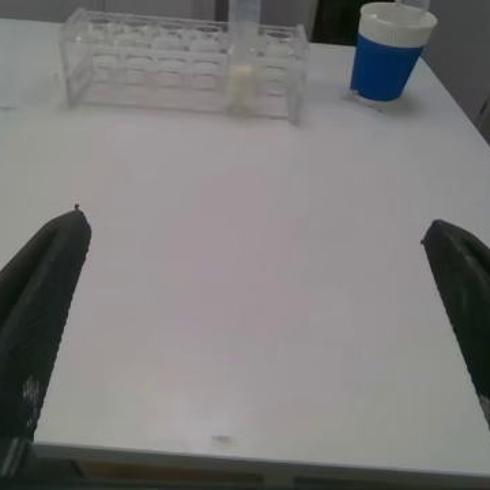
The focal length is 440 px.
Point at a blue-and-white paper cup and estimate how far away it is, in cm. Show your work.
Location: (391, 42)
Edge pixels: (357, 47), (416, 62)
Apparent size = sqrt((416 - 357)**2 + (62 - 47)**2) = 61 px
Actual size ~ 6.3 cm
Depth = focal length * actual size / apparent size = 440 * 6.3 / 61 = 45.4 cm
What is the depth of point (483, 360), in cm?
9.1
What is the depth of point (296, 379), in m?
0.247
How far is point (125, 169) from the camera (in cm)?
38.0
